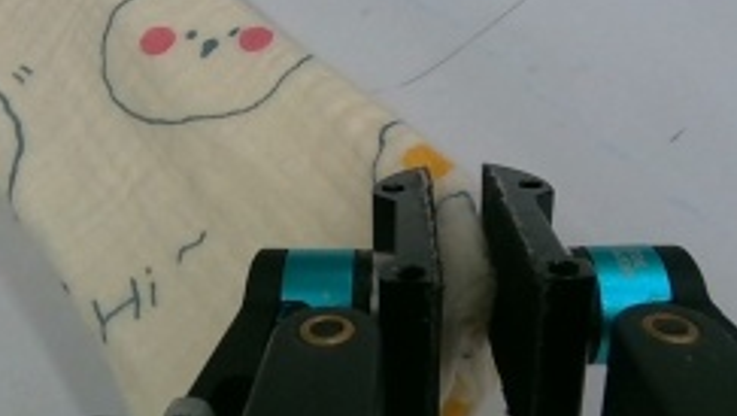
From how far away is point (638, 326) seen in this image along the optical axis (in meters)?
0.068

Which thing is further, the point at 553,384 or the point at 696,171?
the point at 696,171

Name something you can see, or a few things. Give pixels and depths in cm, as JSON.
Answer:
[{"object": "cloth", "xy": [122, 92], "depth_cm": 13.9}]

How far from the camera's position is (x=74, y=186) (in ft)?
0.457

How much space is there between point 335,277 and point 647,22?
122 mm

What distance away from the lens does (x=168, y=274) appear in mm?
122

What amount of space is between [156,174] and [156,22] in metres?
0.041

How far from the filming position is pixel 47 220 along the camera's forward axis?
0.146 meters

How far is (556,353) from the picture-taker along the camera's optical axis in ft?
0.247

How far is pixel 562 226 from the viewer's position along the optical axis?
144 mm

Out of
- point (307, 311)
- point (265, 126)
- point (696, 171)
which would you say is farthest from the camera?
point (696, 171)

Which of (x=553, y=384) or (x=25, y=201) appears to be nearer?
(x=553, y=384)

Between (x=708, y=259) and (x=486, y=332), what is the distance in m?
0.066

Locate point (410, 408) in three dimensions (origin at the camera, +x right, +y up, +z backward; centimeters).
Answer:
(0.5, -2.3, -7.5)

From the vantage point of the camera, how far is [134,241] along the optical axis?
12.7 cm

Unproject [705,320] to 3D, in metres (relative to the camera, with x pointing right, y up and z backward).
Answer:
(0.035, -0.012, -0.068)

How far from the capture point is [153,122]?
0.427ft

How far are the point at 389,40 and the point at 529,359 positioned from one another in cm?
11.7
